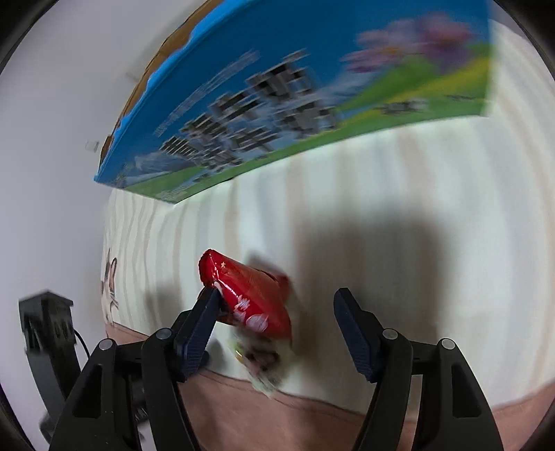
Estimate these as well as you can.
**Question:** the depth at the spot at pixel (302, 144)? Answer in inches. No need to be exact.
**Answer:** About 6 in.

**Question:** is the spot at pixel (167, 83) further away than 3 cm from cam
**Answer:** Yes.

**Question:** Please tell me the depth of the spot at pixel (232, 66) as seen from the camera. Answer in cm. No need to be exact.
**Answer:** About 7 cm from the camera.

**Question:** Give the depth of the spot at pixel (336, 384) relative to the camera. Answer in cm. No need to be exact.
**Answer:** Somewhere near 13 cm.

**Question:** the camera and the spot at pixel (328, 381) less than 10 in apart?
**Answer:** Yes.

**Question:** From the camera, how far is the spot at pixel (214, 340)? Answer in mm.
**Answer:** Approximately 197 mm.

